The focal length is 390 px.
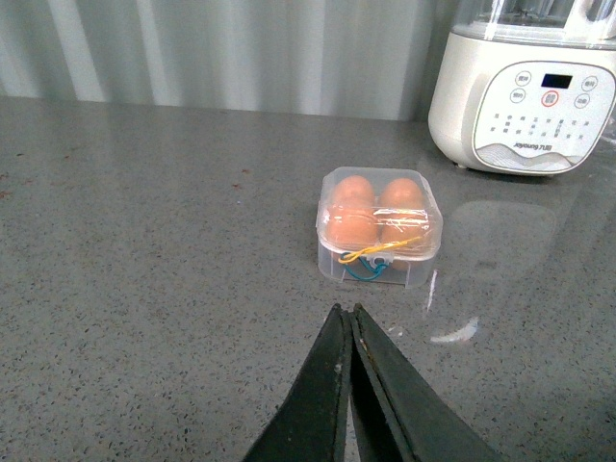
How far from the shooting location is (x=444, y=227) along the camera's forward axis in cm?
40.7

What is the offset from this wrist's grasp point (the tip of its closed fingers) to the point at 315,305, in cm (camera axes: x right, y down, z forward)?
(-0.3, 3.2, 19.6)

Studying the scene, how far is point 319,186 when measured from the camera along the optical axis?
0.477 m

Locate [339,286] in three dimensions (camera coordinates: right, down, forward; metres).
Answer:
(0.026, 0.041, 0.318)

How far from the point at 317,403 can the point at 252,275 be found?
0.264 m

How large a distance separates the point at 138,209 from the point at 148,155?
0.162 metres

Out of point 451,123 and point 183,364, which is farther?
point 451,123

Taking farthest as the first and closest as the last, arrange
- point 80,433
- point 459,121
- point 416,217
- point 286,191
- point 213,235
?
point 459,121
point 286,191
point 213,235
point 416,217
point 80,433

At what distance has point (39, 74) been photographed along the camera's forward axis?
0.743 meters

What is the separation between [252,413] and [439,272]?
203 millimetres

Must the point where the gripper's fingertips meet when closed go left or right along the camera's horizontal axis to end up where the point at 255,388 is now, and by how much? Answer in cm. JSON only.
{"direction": "left", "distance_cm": 4.1}

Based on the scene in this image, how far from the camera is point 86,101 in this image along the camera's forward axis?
2.523 ft

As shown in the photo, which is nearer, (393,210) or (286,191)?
(393,210)

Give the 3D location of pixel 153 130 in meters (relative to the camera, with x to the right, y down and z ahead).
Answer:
(-0.256, -0.177, 0.637)

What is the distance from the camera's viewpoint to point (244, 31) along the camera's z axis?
68.2cm

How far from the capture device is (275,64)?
0.708 meters

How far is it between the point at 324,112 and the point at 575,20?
0.411 meters

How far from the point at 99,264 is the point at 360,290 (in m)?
0.223

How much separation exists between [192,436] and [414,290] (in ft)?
0.648

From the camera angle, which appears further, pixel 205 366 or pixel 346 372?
pixel 205 366

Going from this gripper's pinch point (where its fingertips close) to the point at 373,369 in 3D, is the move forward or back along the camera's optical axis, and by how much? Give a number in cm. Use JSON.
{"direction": "back", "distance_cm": 2.8}

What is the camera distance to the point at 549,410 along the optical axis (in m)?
0.229

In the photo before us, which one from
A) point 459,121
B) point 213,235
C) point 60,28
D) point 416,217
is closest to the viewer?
point 416,217

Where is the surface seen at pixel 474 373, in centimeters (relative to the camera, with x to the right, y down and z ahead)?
(10.9, 8.9, 24.9)

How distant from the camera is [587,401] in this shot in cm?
23.5

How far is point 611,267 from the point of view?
35.8 centimetres

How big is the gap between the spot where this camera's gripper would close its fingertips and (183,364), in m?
0.179
